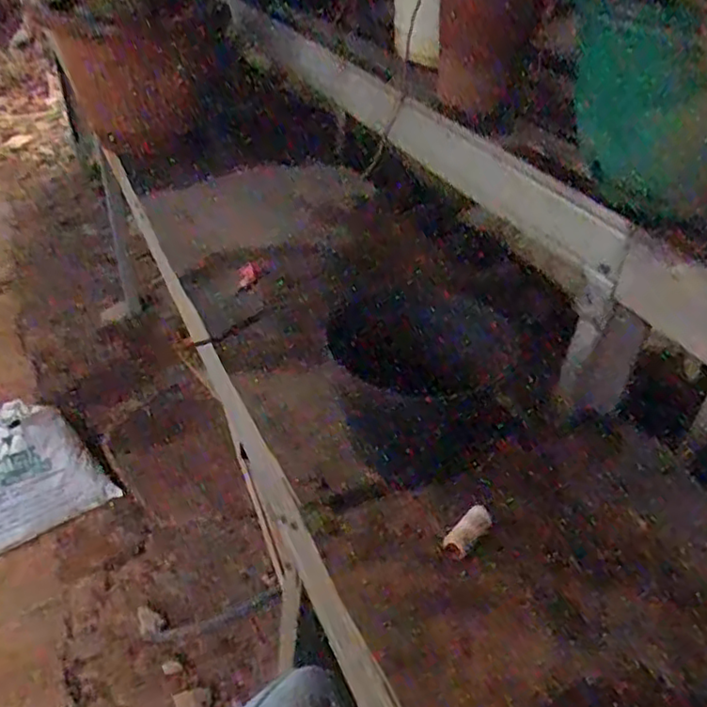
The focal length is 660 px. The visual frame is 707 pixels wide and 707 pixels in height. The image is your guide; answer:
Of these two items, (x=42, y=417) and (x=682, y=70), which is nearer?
(x=682, y=70)

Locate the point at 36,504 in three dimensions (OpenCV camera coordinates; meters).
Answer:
(-0.646, 0.307, 1.346)

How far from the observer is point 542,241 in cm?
61.1

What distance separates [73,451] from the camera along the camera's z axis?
133.7 cm

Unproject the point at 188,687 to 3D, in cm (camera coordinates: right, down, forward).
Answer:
(-26.5, 53.6, 106.0)

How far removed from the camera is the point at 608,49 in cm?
50.9

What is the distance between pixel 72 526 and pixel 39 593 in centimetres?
14.6

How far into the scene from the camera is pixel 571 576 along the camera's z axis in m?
0.576

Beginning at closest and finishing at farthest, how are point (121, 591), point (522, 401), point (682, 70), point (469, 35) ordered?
point (469, 35)
point (682, 70)
point (522, 401)
point (121, 591)

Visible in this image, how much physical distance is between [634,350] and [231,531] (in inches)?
35.31

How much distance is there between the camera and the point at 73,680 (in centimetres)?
110.1

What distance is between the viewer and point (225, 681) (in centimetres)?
106.4

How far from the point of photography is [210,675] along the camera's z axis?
106.6 cm

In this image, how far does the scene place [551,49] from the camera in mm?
489

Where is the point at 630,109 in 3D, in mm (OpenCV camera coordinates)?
(229, -202, 548)

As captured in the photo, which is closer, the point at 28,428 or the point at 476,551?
the point at 476,551

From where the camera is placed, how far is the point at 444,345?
0.657 m

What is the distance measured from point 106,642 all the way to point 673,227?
3.564 ft

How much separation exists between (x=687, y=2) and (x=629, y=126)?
96 mm

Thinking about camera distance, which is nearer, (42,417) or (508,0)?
(508,0)

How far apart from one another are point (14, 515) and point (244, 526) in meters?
0.468

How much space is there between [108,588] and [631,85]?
3.704 ft

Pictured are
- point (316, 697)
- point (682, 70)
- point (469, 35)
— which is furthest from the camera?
point (316, 697)
